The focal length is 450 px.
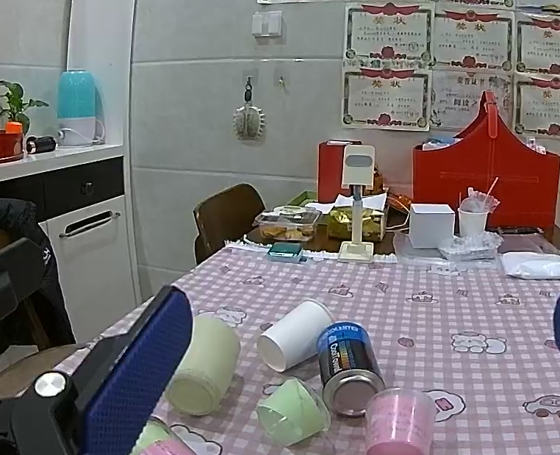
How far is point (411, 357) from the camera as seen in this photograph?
56.7 cm

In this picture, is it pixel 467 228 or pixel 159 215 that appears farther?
pixel 159 215

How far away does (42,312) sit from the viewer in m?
1.111

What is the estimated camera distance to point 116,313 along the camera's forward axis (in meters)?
1.686

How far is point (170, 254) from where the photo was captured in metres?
1.741

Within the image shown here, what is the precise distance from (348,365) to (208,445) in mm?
167

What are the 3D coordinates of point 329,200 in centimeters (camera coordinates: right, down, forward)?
(14.3, -7.9, 131.1)

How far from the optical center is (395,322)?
2.197 feet

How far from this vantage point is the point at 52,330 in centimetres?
113.4

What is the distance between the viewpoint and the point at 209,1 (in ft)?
4.738

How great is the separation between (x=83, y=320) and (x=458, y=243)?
1.276 m

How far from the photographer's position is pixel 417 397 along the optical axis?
398 mm

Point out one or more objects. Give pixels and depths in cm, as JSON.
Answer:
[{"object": "small green cup", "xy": [293, 412], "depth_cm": 40.4}, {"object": "pink plastic cup", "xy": [400, 431], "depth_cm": 35.9}, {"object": "blue can", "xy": [347, 369], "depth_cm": 44.5}, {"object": "pink checked tablecloth", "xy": [519, 380], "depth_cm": 48.1}, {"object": "pale cream cup", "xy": [203, 365], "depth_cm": 45.8}, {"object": "white paper cup", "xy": [295, 334], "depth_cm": 54.7}]

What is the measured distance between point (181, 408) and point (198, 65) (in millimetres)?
1312

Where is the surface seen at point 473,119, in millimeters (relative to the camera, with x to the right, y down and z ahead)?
(587, -325, 1270)

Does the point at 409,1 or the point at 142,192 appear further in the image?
the point at 142,192

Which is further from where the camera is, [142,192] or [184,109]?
[142,192]

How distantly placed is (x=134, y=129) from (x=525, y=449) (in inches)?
64.09
